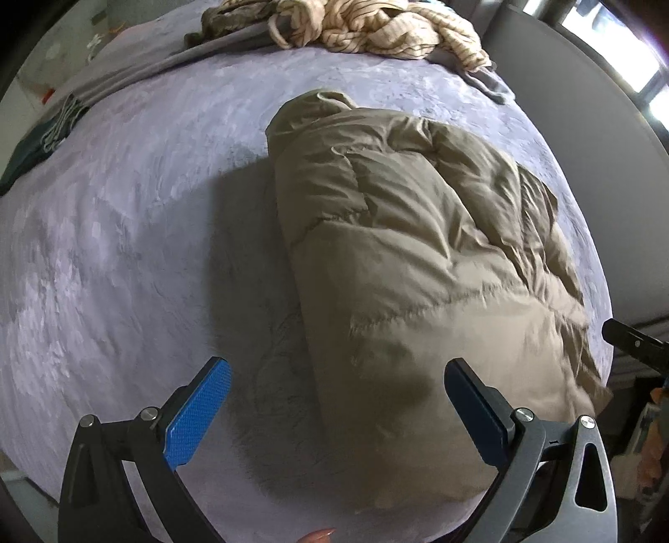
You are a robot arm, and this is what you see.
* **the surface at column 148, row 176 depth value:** 0.277 metres.
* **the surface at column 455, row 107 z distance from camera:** 0.386 metres.
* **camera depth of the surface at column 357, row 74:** 0.387 metres.
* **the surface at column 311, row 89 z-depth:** 0.359 metres.
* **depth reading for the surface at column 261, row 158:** 0.297 metres.
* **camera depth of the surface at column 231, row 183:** 0.279 metres.
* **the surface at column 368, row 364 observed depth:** 0.133 metres.
